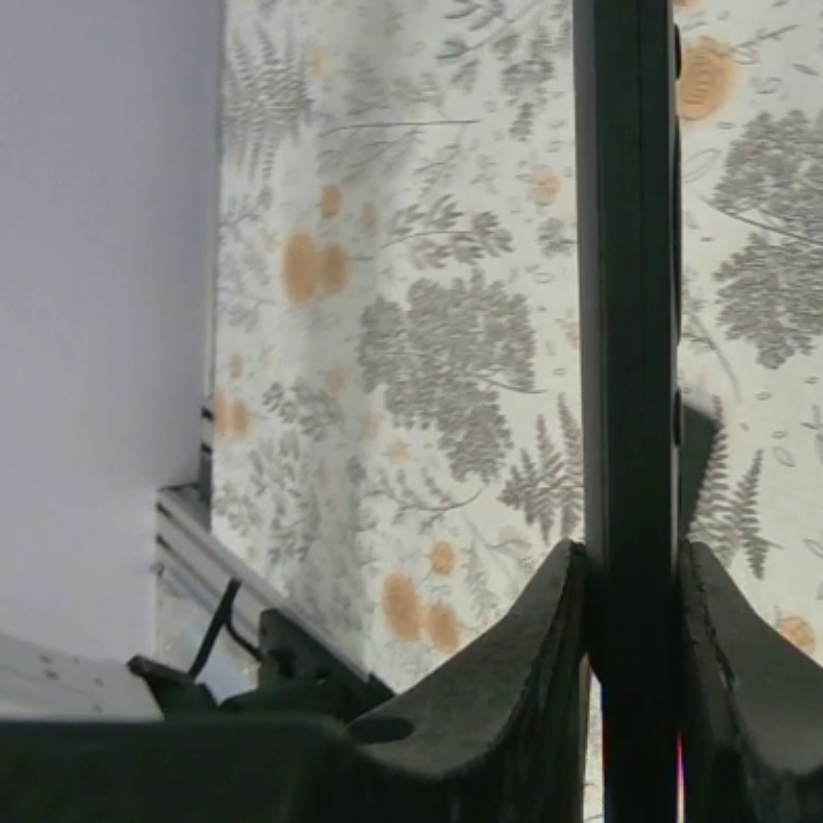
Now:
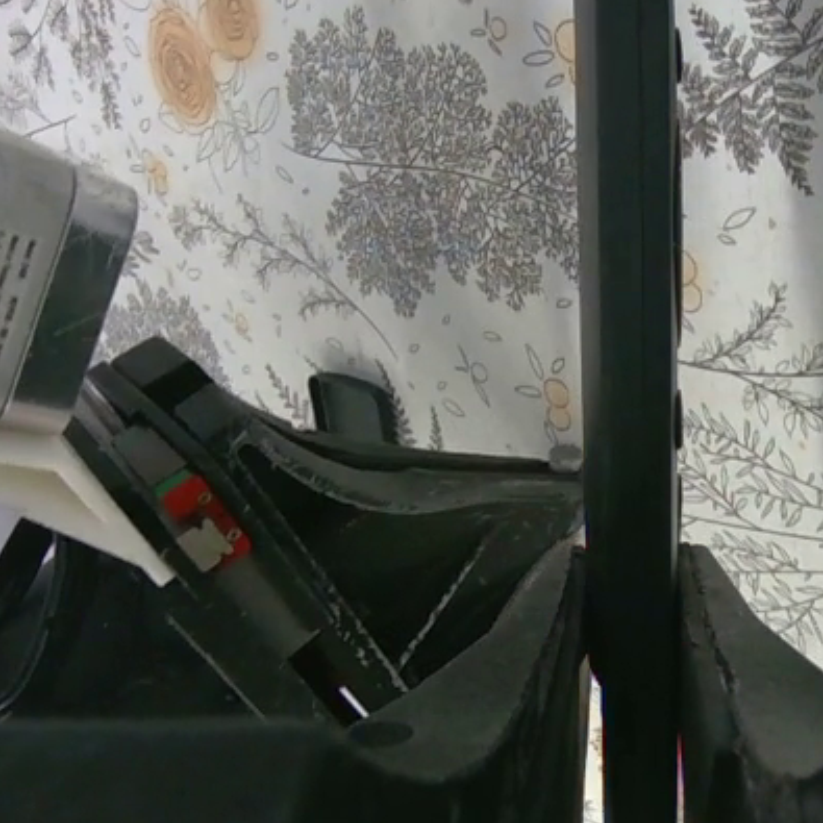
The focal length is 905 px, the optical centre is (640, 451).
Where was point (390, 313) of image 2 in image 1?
[751, 361]
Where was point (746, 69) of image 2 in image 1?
out of view
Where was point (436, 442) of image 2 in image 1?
[749, 482]
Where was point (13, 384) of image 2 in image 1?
moved
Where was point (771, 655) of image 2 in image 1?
on the gripper
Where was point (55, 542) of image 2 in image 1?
moved
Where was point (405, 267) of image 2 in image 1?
[786, 326]
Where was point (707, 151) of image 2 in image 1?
out of view
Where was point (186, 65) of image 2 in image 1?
hidden
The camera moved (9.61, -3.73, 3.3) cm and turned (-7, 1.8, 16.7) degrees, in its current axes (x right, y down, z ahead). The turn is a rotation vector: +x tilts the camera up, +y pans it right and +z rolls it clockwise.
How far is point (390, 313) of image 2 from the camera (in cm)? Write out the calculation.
Same point in image 1: (751, 361)
Lens distortion: small
Without the rotation = (751, 361) rotated by (7, -1.8, -16.7) degrees = (677, 225)
Shift in x = 677 - 390 = 287 px
Pixels from centre = 677 - 640 = 37 px
Depth = (focal length * move right - pixels from centre * move ahead) / shift = (905 * 9.61 - 37 * 3.3) / 287 = (8697.05 - 122.1) / 287 = 8574.95 / 287 = 29.9 cm
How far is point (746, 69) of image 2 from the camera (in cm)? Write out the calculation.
Same point in image 1: out of view, so can't triangulate
Depth by eye ~ 19.4 cm
